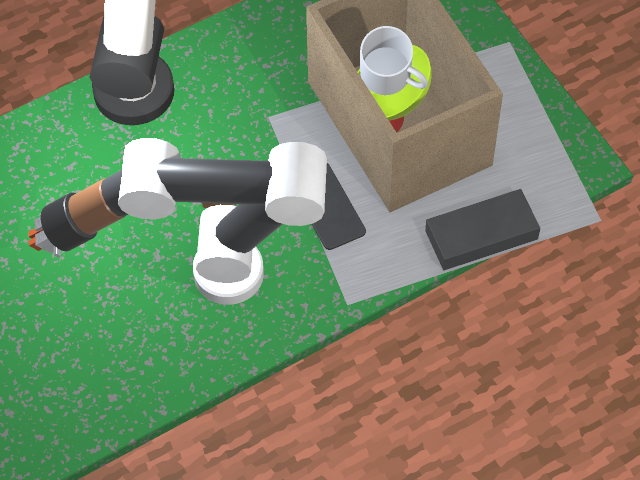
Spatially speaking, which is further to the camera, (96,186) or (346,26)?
(346,26)

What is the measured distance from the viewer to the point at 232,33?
3181mm

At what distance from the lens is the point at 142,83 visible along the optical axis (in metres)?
2.984

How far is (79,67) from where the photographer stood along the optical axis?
13.083 feet

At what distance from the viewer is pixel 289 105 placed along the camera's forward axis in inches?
122.23

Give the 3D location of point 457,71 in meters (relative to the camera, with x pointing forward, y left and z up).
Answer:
(2.963, -0.229, 0.280)

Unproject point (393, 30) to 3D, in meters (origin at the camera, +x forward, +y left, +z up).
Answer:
(2.877, -0.119, 0.339)

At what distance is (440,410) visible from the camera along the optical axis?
3.574 meters

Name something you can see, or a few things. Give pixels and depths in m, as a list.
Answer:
- box (482, 229): 2.934 m

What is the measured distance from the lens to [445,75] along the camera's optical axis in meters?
3.027

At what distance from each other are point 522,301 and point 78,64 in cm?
113.4

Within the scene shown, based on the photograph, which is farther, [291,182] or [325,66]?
[325,66]

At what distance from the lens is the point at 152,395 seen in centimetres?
283.7

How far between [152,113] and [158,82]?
0.059m

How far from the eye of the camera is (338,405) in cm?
358.1

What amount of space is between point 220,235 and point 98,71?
38.7cm

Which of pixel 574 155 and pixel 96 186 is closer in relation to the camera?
pixel 96 186

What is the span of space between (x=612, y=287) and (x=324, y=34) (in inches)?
42.91
